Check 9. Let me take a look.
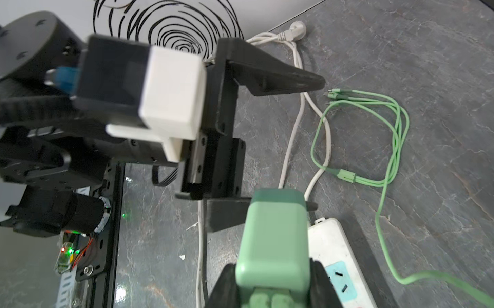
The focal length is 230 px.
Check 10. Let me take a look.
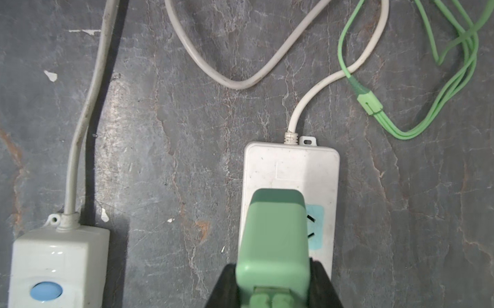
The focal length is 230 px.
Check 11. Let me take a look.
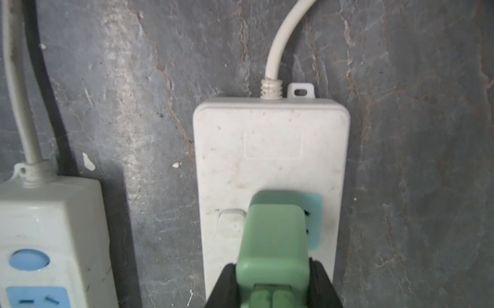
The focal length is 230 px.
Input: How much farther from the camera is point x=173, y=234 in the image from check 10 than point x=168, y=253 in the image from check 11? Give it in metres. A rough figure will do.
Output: 0.04 m
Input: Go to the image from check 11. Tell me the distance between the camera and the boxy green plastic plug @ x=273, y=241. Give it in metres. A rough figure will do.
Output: 0.08 m
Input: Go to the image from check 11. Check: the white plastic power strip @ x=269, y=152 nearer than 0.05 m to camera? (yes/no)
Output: no
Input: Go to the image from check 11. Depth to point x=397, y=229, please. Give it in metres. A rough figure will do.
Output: 0.16 m
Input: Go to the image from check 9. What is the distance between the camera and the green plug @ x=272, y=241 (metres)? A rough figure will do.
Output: 0.08 m
